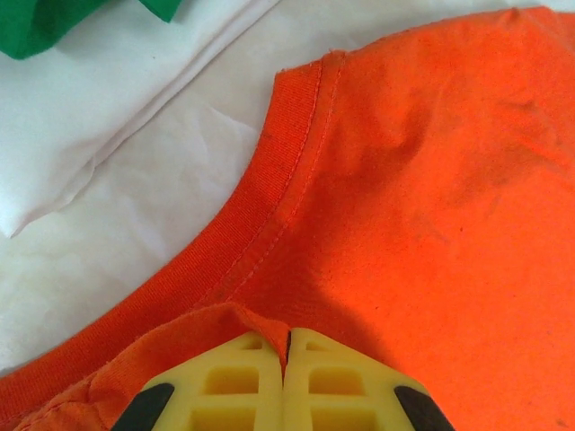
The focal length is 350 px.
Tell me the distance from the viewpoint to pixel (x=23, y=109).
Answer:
That's 10.6 cm.
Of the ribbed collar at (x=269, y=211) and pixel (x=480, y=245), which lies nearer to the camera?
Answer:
Pretty sure it's the ribbed collar at (x=269, y=211).
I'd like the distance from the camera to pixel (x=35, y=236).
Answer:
I'd say 12.9 cm.
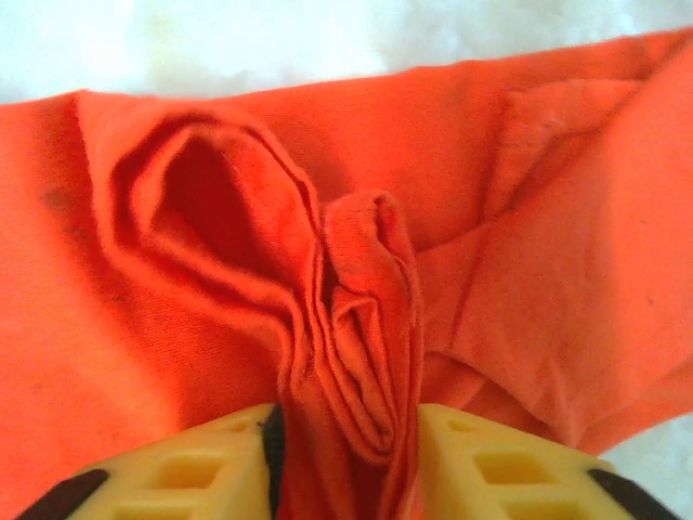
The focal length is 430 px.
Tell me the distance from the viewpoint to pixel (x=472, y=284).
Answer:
That's 12.8 cm.
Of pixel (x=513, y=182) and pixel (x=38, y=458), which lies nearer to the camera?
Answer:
Pretty sure it's pixel (x=38, y=458).
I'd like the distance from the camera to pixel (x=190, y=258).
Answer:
I'd say 10.1 cm.
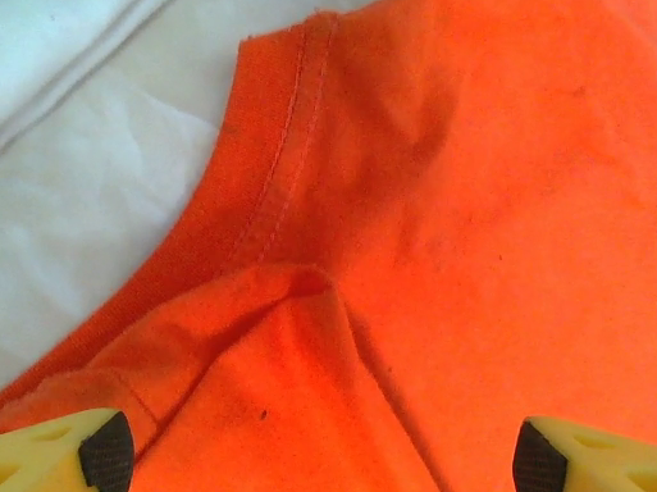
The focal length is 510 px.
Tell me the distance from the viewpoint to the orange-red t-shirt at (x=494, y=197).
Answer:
That's 19.5 cm.
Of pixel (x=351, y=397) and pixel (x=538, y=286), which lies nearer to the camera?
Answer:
Pretty sure it's pixel (x=351, y=397).
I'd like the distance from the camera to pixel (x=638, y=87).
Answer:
I'd say 23.0 cm.
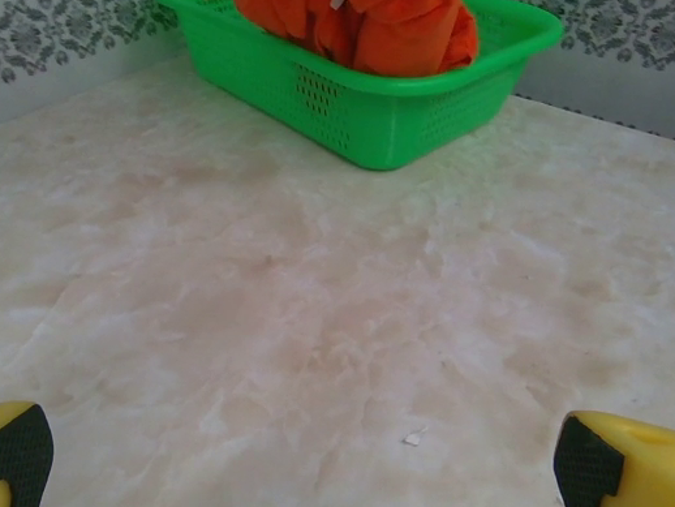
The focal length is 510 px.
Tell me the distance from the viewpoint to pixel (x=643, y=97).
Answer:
That's 58.0 cm.
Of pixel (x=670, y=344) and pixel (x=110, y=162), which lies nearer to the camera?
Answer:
Pretty sure it's pixel (x=670, y=344).
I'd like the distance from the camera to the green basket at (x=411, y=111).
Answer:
I'd say 38.7 cm.
